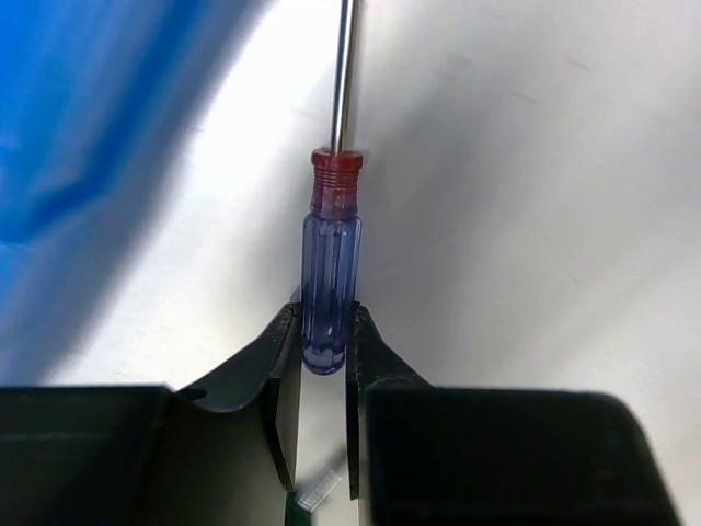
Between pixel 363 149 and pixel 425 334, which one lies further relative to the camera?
pixel 425 334

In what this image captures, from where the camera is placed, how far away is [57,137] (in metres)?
0.122

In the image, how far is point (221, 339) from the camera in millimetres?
156

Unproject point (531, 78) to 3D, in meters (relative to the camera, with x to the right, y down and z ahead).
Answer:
(0.053, -0.053, 0.120)

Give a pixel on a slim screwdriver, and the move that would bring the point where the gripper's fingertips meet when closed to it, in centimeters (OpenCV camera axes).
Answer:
(331, 263), offset (0.2, -1.8, -1.9)

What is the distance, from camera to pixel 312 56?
4.62 inches

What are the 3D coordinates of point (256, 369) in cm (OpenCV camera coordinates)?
(-1.8, 2.1, 8.9)

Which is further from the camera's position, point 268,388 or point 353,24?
point 353,24

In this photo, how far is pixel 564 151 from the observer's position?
12.9 centimetres

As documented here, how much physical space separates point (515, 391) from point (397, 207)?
0.105 m

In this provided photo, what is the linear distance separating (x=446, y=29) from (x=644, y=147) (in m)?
0.071

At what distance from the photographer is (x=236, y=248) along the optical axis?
141 mm

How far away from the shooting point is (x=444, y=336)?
15.7 cm

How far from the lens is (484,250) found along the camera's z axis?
143 mm

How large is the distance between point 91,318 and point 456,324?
0.130 m

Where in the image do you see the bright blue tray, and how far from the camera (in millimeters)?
(88, 99), 118 millimeters

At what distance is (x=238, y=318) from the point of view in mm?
152

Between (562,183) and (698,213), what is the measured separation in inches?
1.88

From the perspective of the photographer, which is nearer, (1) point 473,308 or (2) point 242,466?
(2) point 242,466
